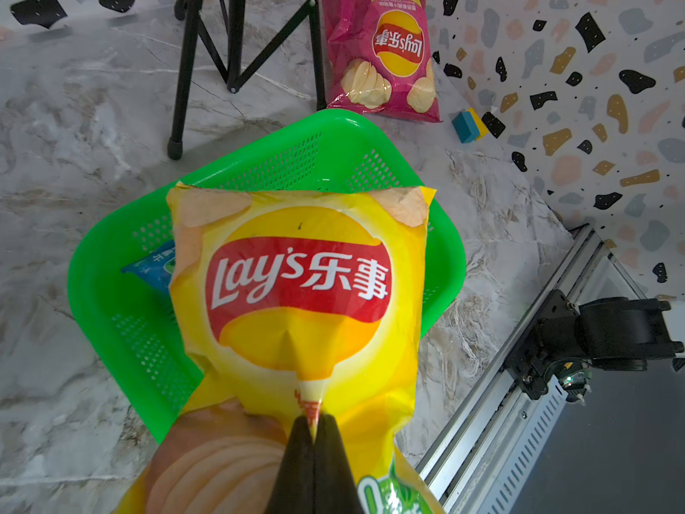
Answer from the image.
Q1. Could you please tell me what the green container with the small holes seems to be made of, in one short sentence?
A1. It seems to be made of plastic.

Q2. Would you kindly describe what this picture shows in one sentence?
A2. A gripper is at a yellow Lay's bag above a green basket on a marble-patterned floor, with a pink Lay's bag lying nearby.

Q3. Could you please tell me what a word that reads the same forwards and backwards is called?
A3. A palindrome

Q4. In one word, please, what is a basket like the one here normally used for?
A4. Storage

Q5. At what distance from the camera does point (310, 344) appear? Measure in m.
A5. Maybe 0.094 m.

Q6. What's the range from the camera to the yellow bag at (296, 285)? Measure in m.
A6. Estimated at 0.103 m.

